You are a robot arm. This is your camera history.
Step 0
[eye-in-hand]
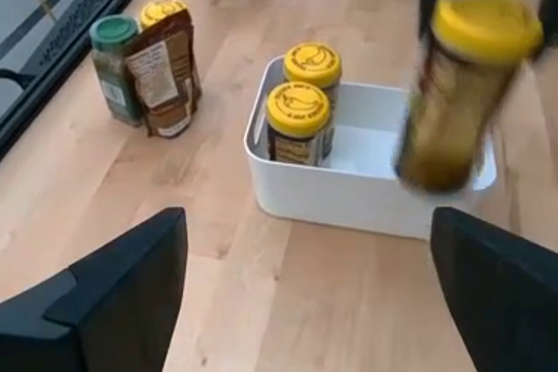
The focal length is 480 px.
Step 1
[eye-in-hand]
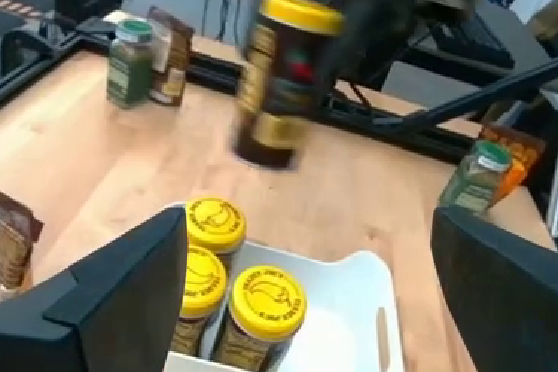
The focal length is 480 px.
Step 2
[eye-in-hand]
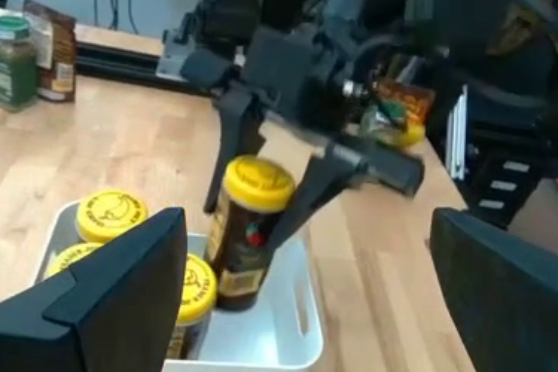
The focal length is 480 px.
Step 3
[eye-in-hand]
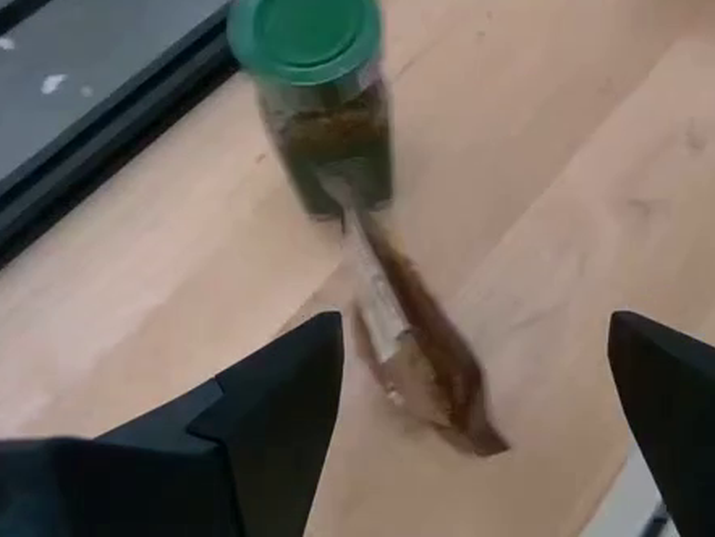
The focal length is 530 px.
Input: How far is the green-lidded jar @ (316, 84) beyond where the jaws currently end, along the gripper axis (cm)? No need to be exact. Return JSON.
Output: {"estimate_cm": 6}
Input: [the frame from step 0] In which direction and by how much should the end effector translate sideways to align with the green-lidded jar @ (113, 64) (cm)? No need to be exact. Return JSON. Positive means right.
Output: {"right_cm": -15}
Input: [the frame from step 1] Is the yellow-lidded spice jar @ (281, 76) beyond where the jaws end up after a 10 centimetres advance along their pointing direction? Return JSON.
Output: {"estimate": true}
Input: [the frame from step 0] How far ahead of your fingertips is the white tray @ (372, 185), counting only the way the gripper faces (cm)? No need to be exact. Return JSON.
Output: {"estimate_cm": 24}
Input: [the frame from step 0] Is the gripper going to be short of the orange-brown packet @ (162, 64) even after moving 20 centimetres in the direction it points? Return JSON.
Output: {"estimate": true}
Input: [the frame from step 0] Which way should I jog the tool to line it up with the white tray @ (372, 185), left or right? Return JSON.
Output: {"estimate": "right"}
